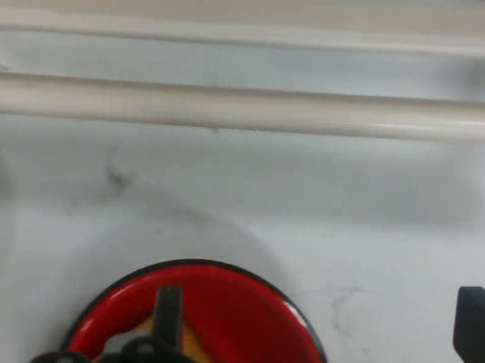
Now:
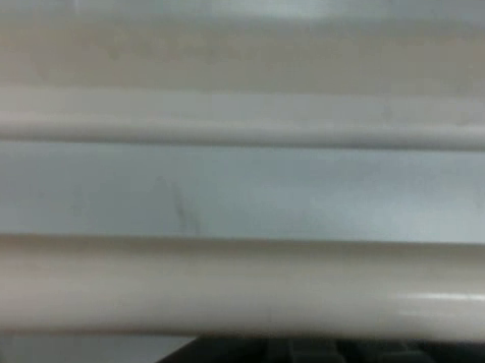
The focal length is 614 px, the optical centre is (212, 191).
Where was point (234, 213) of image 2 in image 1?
[248, 86]
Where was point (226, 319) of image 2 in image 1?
[231, 120]
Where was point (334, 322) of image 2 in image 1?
[276, 122]
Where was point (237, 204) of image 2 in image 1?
[250, 81]
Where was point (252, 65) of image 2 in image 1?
[244, 12]
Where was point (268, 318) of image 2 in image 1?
[248, 120]
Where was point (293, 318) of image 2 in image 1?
[259, 120]
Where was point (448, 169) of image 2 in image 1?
[386, 63]
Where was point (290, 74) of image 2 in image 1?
[259, 17]
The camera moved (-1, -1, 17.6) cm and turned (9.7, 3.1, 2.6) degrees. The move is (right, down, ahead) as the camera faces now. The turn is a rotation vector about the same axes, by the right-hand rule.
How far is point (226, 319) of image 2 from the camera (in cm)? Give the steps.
Match in image 1: (231, 120)
Lens distortion: small
Without the rotation = (231, 120) rotated by (-9.7, -3.1, -2.6) degrees = (197, 224)
Shift in y = 224 - 319 = -95 px
Pixels from centre = 224 - 191 = 33 px
Depth = (focal length * move down - pixels from centre * move ahead) / shift = (614 * (-1) - 33 * 17.6) / (-95) = (-614 - 580.8) / (-95) = -1194.8 / (-95) = 12.6 cm
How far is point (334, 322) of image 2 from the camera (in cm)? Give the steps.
Match in image 1: (276, 122)
Lens distortion: small
Without the rotation = (276, 122) rotated by (-9.7, -3.1, -2.6) degrees = (241, 224)
Shift in y = 224 - 322 = -98 px
Pixels from centre = 224 - 191 = 33 px
Depth = (focal length * move down - pixels from centre * move ahead) / shift = (614 * (-1) - 33 * 17.6) / (-98) = (-614 - 580.8) / (-98) = -1194.8 / (-98) = 12.2 cm
